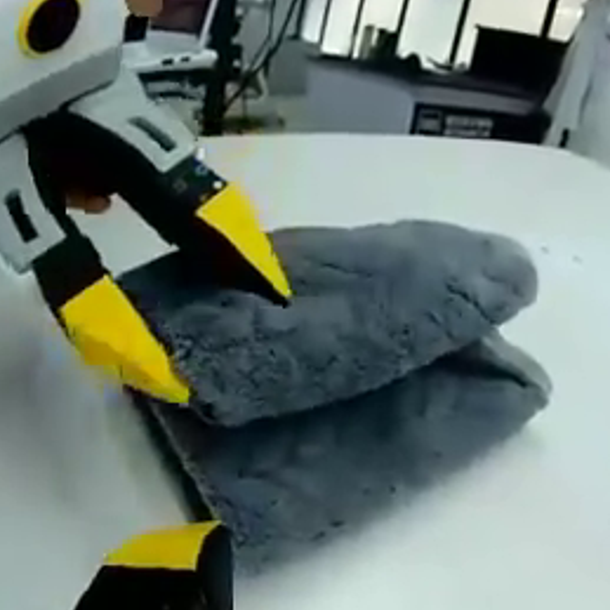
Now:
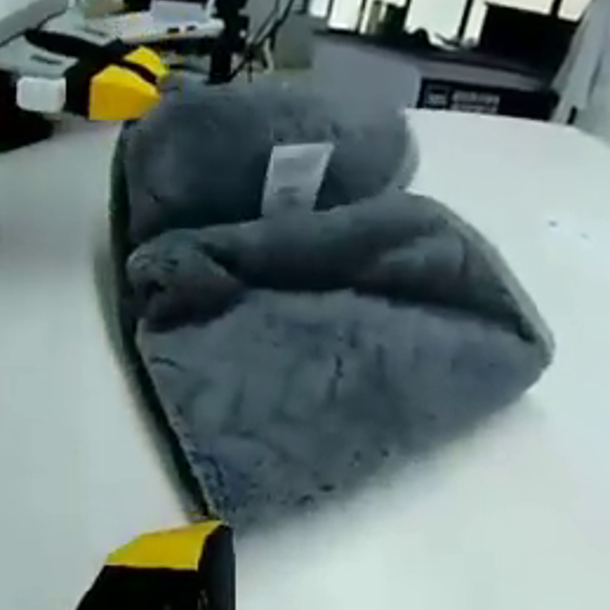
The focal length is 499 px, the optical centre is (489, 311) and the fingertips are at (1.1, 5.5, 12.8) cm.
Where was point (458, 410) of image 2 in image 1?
[462, 446]
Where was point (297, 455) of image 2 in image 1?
[310, 494]
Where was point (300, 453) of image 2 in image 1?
[312, 492]
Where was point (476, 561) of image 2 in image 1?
[481, 588]
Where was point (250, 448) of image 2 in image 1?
[265, 489]
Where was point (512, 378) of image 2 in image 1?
[512, 412]
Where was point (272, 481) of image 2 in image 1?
[286, 520]
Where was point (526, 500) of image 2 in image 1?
[529, 528]
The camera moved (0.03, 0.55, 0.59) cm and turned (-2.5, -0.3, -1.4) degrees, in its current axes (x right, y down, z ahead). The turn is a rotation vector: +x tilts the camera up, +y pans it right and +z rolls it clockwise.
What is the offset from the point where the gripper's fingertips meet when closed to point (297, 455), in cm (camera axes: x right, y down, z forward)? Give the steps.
In image 1: (310, 494)
Lens distortion: too large to triangulate
Estimated depth ≈ 16.0 cm
Right of the camera ≈ -6.7 cm
Down from the camera ≈ 5.1 cm
Offset = (right, down, depth) − fingertips = (-6.7, 5.1, 16.0) − (1.1, 5.5, 12.8) = (-7.8, -0.4, 3.2) cm
Between the fingers? no
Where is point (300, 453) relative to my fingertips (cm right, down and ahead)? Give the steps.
In image 1: (312, 492)
Lens distortion: too large to triangulate
Estimated depth ≈ 16.2 cm
Right of the camera ≈ -6.7 cm
Down from the camera ≈ 5.0 cm
Offset = (right, down, depth) − fingertips = (-6.7, 5.0, 16.2) − (1.1, 5.5, 12.8) = (-7.8, -0.5, 3.4) cm
Between the fingers? no
